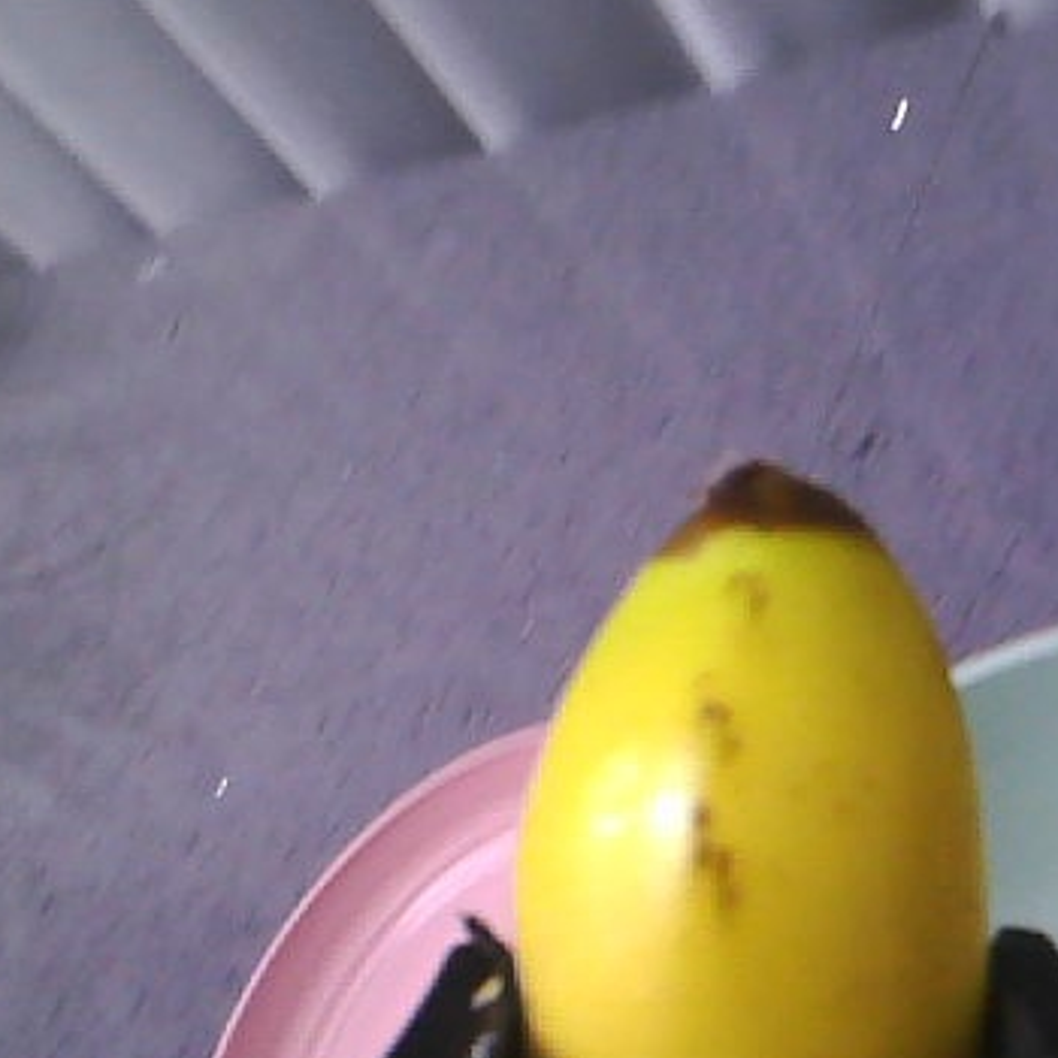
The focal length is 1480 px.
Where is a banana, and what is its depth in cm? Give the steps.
Location: (757, 932)
Edge pixels: (520, 926), (982, 932)
Apparent span = sqrt((982 - 520)^2 + (932 - 926)^2) = 462 px
Physical span: about 3.2 cm
Depth = focal length * physical span / apparent span = 1480 * 3.2 / 462 = 10.3 cm
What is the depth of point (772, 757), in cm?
9.7
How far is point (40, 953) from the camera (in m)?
0.569
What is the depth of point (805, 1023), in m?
0.094
